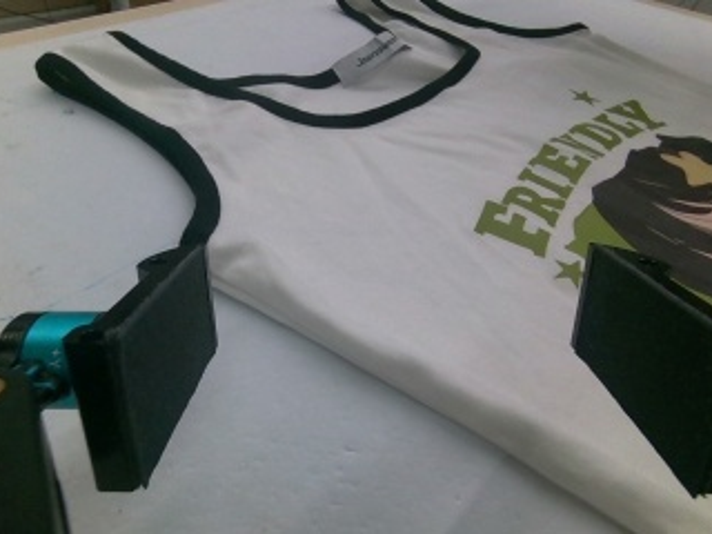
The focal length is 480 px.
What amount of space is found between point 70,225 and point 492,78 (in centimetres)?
26.0

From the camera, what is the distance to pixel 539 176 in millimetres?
226

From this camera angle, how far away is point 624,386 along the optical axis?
0.294 ft

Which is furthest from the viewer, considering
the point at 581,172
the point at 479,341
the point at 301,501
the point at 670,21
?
the point at 670,21

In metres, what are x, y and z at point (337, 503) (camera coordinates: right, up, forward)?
(-0.005, -0.056, 0.115)

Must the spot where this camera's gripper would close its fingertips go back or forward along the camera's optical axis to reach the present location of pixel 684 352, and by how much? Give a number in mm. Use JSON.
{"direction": "back", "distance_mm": 38}

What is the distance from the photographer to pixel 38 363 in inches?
2.74

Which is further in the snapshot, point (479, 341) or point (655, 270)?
point (479, 341)

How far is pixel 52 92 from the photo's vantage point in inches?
9.68

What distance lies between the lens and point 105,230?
0.175 m

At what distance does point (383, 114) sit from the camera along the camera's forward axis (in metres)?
0.256

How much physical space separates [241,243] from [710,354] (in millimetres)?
143

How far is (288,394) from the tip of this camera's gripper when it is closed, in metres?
0.044

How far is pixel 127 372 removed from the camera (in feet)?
0.211

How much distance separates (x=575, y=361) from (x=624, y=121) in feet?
0.620

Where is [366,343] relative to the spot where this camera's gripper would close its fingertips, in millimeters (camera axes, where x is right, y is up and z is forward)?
(-6, -16, 34)

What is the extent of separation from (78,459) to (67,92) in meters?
0.202

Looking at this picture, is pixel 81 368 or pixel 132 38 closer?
pixel 81 368

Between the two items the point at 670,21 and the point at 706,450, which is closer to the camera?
the point at 706,450

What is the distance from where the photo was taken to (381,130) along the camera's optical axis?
24.7 cm

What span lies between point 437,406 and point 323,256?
6.7 cm

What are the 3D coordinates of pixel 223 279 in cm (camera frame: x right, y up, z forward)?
(-4.5, -0.4, 16.3)

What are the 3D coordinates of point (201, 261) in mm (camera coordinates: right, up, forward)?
(-30, 1, 92)

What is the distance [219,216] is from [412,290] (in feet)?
0.257

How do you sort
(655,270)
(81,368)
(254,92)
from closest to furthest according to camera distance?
(81,368), (655,270), (254,92)

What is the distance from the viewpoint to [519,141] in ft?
0.815

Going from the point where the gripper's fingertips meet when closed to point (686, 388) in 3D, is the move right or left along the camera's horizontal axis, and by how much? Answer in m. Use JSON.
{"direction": "right", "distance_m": 0.043}
